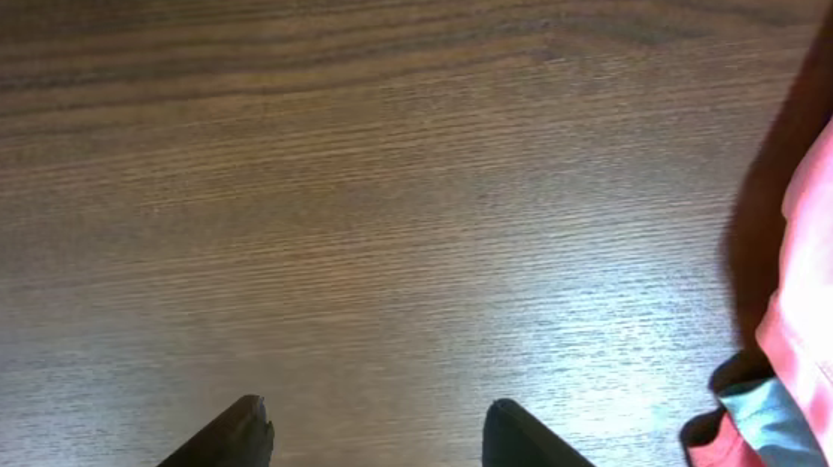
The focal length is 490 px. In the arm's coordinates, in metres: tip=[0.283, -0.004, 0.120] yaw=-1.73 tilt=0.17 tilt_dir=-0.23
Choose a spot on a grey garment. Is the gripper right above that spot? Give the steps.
Grey garment: at (759, 403)
Going straight down, the gripper lands at: (372, 249)
Offset right in the picture ≈ 0.185 m
Offset up in the picture ≈ -0.072 m
Picture right, in the arm's axes = (cos(yaw), sin(yaw)) = (cos(-1.73), sin(-1.73)) = (-0.159, -0.987)
Picture up, in the arm's axes = (-sin(yaw), cos(yaw)) = (0.987, -0.159)
Move = offset right · picture right + offset up · picture up = 0.185 · (-0.159, -0.987) + (-0.072) · (0.987, -0.159) = (-0.100, -0.171) m
New position = tip + move = (0.283, -0.004) + (-0.100, -0.171) = (0.183, -0.175) m
Distance to move = √((-0.100)² + (-0.171)²) = 0.198 m
Lined up (within 0.02 m)? 0.198 ≥ 0.02, so no
